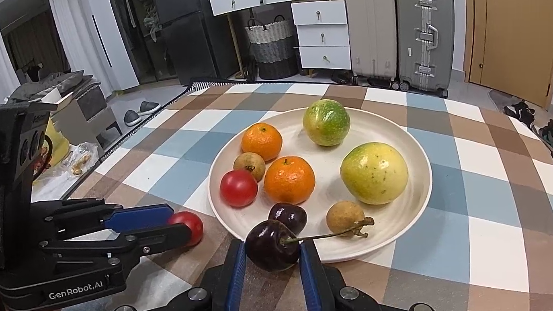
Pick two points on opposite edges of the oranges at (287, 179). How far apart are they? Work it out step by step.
Physical size ≈ 4.7 cm
Opposite edges: (264, 177), (315, 182)
Size in pixels = √((315 - 264)² + (182 - 177)²) = 51 px
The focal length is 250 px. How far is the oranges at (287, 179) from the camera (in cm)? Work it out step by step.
Depth = focal length × physical size / size in pixels = 250 × 4.7 / 51 = 23.0 cm
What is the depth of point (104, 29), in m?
2.341
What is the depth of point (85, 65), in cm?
260.6
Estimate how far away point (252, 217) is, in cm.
23.5
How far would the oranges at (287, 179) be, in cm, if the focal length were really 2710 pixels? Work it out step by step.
Depth = focal length × physical size / size in pixels = 2710 × 4.7 / 51 = 249.7 cm
